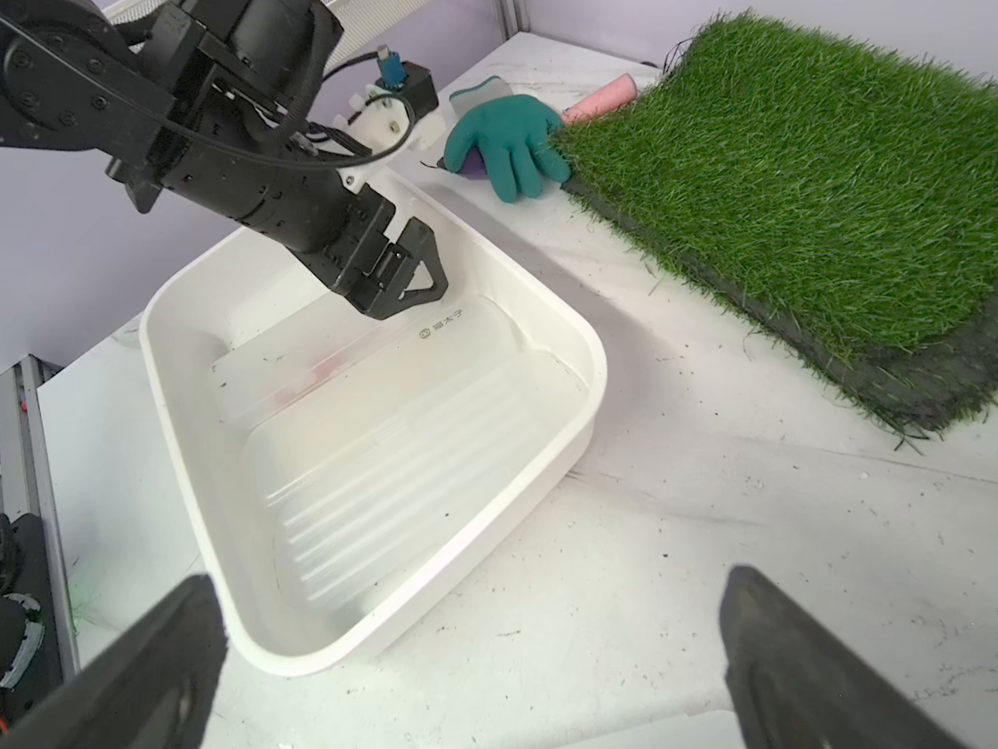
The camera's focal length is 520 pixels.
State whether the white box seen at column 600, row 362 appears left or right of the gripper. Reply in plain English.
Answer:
The answer is right.
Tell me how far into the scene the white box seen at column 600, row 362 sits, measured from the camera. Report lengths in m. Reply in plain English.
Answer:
Roughly 0.297 meters from the viewpoint.
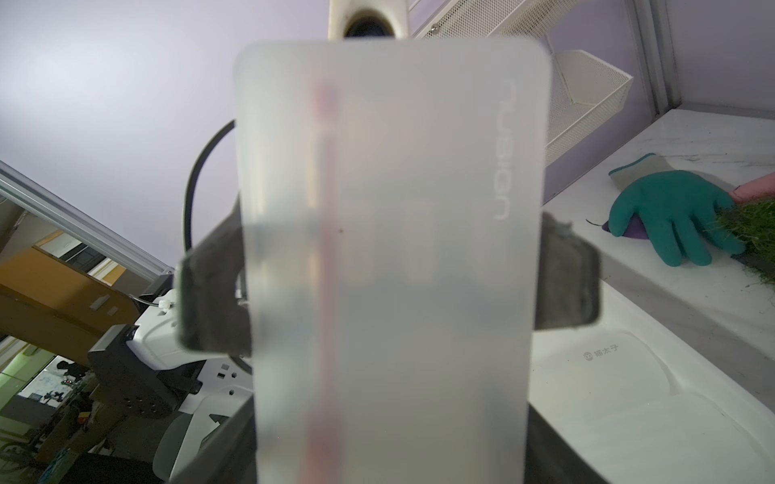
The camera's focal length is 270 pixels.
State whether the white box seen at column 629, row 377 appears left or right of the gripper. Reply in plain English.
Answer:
The answer is right.
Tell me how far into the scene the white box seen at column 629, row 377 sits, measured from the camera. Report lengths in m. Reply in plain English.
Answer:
Roughly 0.309 meters from the viewpoint.
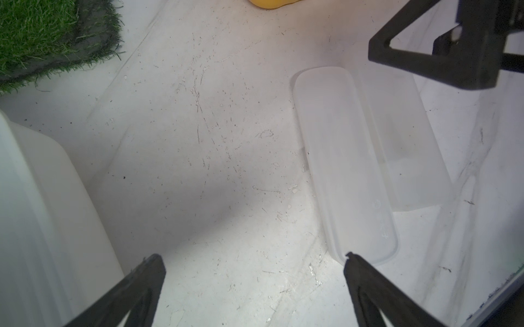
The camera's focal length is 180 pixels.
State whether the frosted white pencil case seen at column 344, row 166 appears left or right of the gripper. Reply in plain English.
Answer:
The answer is right.
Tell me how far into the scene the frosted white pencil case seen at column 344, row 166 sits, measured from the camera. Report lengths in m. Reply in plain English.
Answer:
Roughly 0.223 meters from the viewpoint.
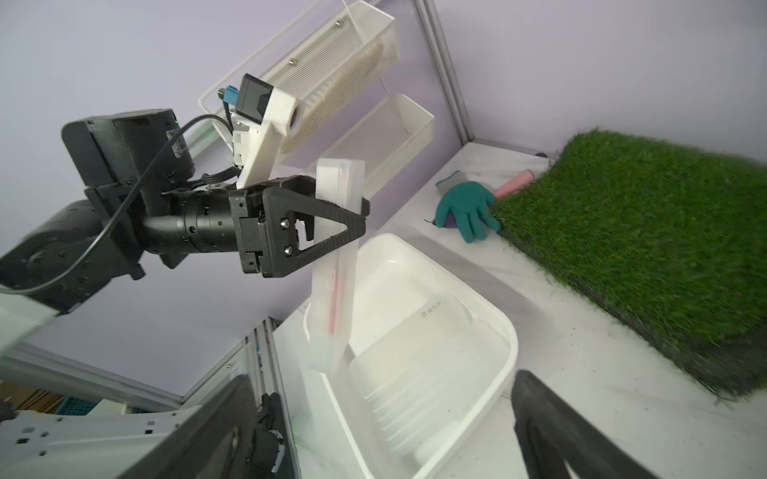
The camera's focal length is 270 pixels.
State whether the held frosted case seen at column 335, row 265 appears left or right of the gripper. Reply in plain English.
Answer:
The answer is left.
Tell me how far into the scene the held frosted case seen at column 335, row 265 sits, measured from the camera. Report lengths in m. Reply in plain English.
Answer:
Roughly 0.244 meters from the viewpoint.
